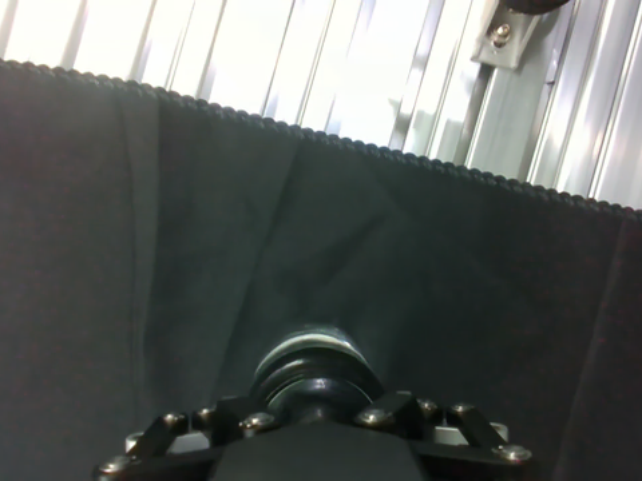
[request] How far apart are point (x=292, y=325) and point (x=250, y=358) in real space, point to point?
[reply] Approximately 0.031 m
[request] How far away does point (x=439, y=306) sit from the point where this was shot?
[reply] Approximately 0.355 m
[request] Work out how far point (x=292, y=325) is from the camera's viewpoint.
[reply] Approximately 0.353 m
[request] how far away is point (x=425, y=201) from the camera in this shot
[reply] Approximately 0.353 m
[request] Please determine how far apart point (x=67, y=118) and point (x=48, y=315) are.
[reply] Approximately 0.114 m
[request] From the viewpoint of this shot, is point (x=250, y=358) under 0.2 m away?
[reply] No
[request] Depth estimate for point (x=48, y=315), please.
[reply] Approximately 0.349 m
